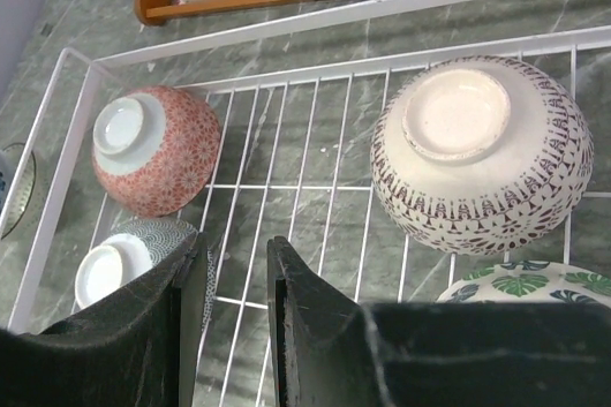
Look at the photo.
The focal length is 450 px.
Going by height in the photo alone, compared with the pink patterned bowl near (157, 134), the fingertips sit lower.
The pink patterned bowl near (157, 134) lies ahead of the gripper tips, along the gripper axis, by 17cm.
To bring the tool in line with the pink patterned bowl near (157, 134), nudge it left.
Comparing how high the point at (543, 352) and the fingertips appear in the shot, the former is lower.
